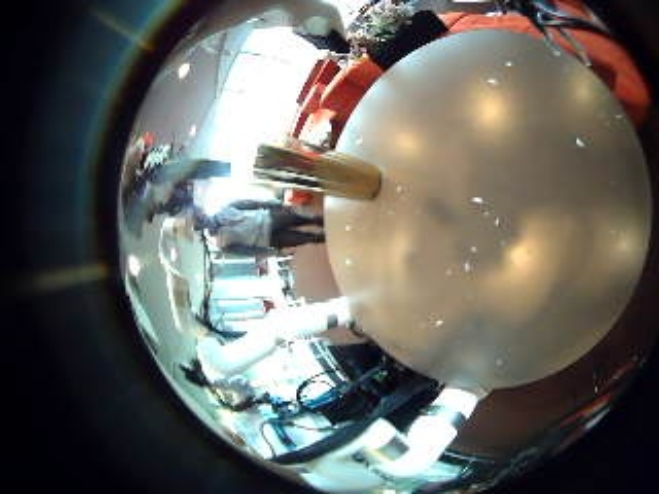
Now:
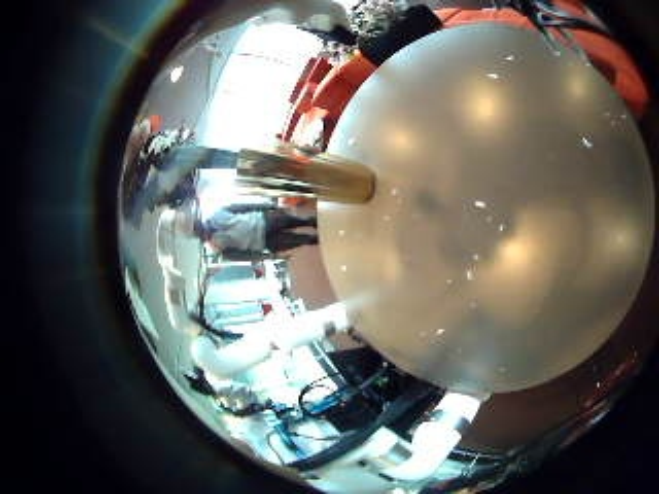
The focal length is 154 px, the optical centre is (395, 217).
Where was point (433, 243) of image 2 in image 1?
[437, 240]
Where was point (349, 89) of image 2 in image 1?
[357, 91]
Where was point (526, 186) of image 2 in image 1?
[528, 186]
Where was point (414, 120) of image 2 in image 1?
[422, 121]
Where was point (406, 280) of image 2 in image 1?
[410, 277]
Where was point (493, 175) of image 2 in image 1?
[496, 176]
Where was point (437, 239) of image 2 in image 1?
[441, 237]
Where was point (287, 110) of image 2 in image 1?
[295, 110]
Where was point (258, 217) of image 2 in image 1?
[264, 214]
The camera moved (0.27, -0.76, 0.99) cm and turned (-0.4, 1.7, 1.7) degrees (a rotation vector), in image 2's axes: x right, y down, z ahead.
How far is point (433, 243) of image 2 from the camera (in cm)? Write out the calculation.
Match in image 1: (437, 240)
Lens distortion: small
With the camera's turn undone = (437, 240) rotated by (0.4, -1.7, -1.7) degrees = (433, 238)
Shift in y = 238 − 243 = -5 px, too small to triangulate
Depth by eye ≈ 25.9 cm
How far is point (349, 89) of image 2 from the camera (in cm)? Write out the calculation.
Match in image 1: (357, 91)
Lens distortion: too large to triangulate
Depth by eye ≈ 111.8 cm
